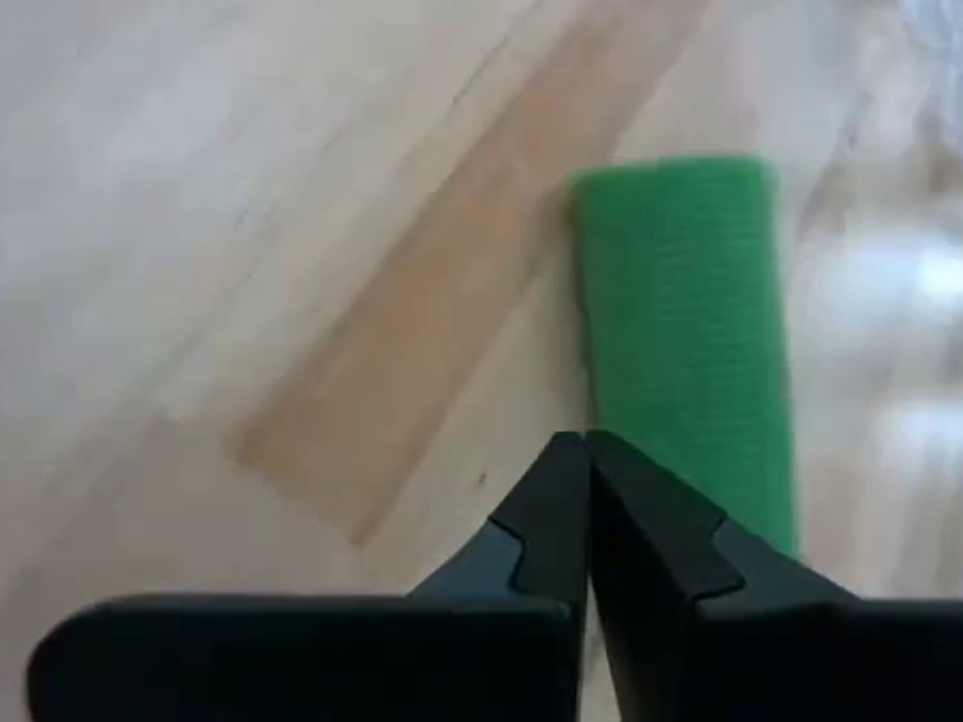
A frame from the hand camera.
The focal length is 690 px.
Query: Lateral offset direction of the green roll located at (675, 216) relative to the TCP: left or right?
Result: Right
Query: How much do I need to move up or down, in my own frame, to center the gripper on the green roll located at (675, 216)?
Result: 3.0 cm up
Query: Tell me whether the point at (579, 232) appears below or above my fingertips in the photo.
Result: Above
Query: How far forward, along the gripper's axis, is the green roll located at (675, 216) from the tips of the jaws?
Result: 5.4 cm
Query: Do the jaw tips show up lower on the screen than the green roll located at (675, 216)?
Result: Yes
